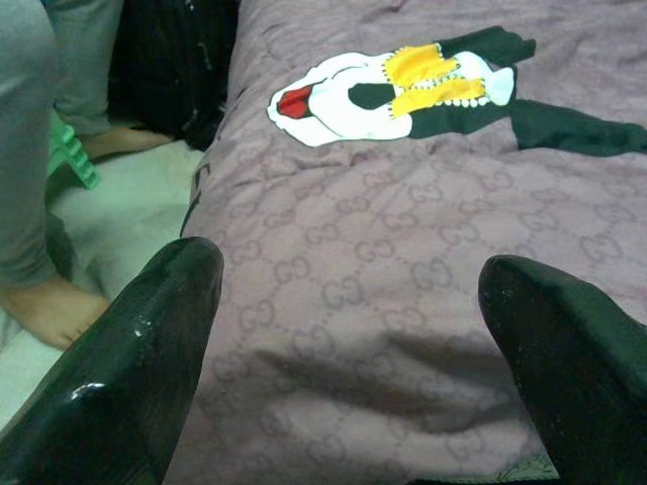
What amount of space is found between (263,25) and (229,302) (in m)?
0.42

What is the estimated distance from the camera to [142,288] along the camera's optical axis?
0.234 ft

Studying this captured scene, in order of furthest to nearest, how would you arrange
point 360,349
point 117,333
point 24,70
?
point 24,70 > point 360,349 > point 117,333

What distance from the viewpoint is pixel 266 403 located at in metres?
0.17

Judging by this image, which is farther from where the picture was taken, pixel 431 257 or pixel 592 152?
pixel 592 152

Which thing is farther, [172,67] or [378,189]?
[172,67]

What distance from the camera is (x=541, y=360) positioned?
76 millimetres

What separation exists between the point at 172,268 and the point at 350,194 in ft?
0.45

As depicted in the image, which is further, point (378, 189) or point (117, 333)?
point (378, 189)

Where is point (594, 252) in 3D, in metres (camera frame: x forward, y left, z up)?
(0.165, -0.110, -0.004)

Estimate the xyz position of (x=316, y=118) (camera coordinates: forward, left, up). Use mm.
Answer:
(290, 5, 87)

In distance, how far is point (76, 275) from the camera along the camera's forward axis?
0.77 metres

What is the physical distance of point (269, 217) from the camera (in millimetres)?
205

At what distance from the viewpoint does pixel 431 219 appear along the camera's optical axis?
18.4cm

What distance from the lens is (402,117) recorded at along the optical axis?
257 mm

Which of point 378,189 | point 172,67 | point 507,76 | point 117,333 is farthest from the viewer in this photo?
point 172,67

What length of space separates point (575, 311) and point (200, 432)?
0.539 feet

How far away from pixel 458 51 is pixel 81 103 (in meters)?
0.79

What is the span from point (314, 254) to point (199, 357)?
0.10 m

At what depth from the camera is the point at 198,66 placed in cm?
93.2

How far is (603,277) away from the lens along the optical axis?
160 millimetres

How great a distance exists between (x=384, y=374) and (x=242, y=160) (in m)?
0.17

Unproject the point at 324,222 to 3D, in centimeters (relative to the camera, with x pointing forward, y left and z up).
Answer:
(19.3, 0.0, 0.9)
